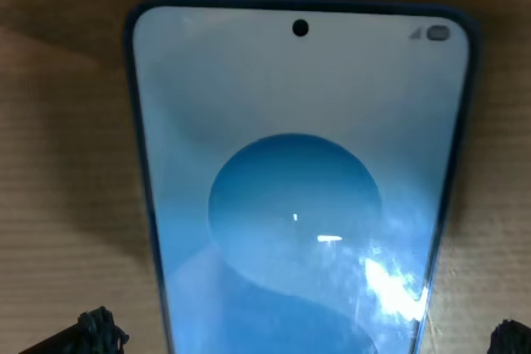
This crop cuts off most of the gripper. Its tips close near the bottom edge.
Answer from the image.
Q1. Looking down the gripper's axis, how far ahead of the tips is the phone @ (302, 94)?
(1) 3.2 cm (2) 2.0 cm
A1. (2) 2.0 cm

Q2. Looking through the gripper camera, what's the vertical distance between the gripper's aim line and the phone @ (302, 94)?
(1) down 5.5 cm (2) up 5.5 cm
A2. (2) up 5.5 cm

